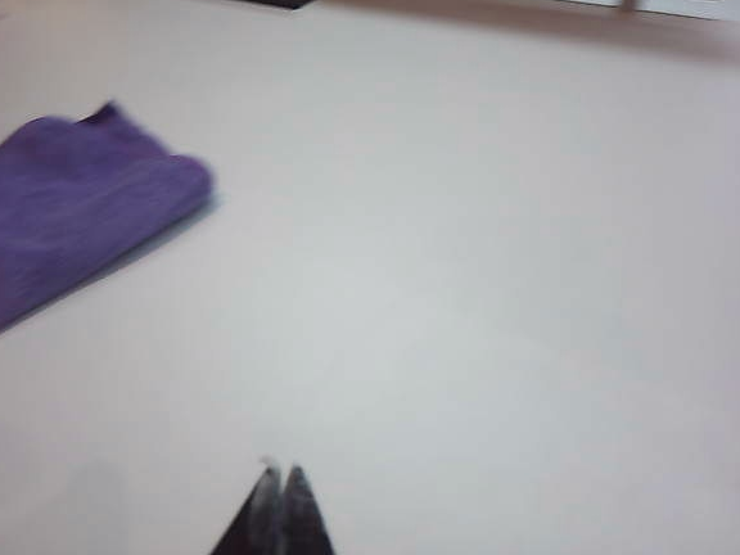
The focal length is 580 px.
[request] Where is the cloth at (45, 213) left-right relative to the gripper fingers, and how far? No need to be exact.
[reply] Just about 0.17 m left.
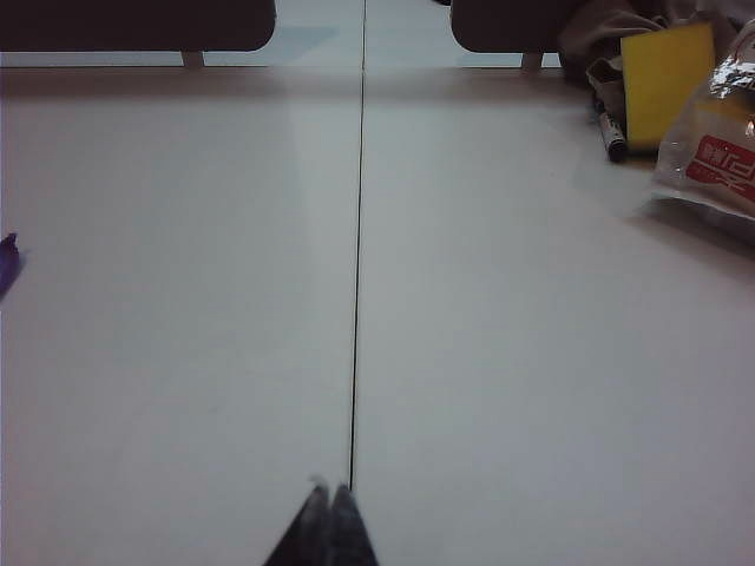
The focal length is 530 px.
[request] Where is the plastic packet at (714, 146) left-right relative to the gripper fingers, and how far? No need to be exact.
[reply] Just about 0.21 m right.
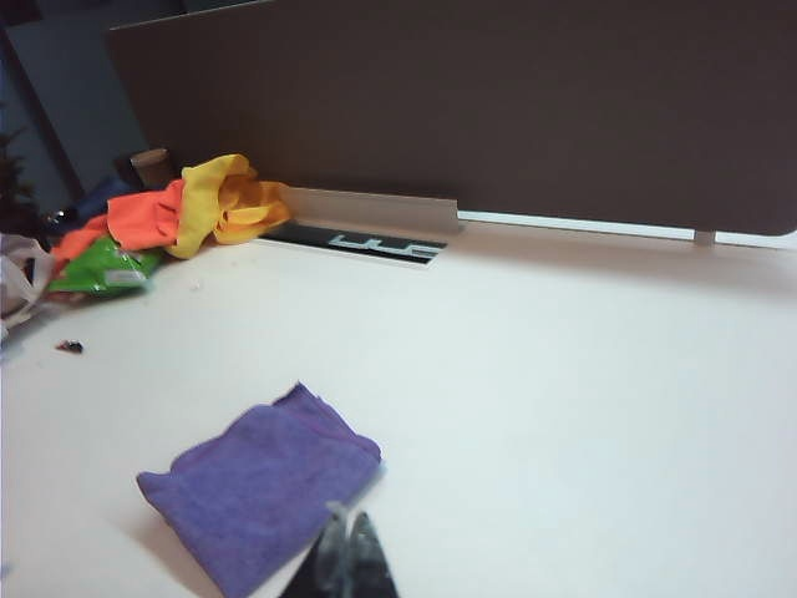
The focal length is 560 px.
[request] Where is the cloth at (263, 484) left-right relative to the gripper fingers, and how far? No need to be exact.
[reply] Just about 0.12 m left.
